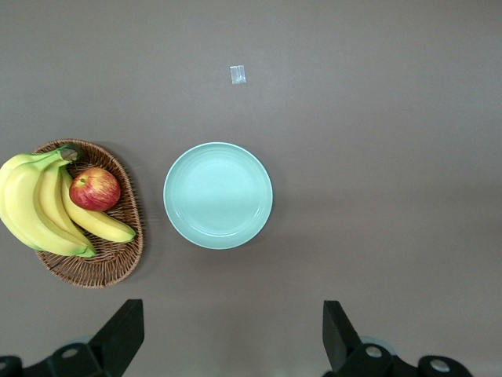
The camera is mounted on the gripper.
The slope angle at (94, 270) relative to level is 30°.
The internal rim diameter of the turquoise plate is 19 cm.
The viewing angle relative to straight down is 10°.
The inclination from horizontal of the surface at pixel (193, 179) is 3°.
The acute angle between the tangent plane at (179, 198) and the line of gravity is 68°.
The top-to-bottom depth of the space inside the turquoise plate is 2 cm.
